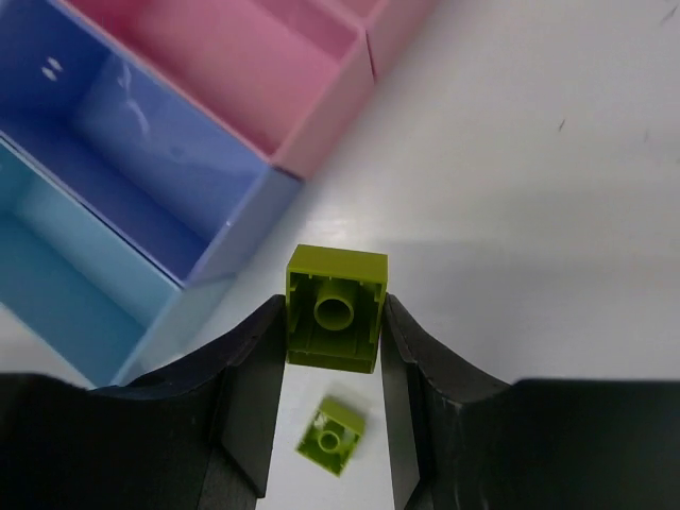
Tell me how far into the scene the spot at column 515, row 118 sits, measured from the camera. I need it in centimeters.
24.5 centimeters
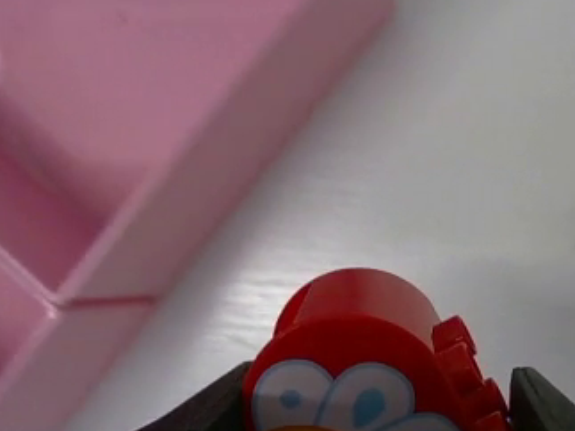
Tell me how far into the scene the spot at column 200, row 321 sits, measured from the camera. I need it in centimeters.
28.1 centimeters
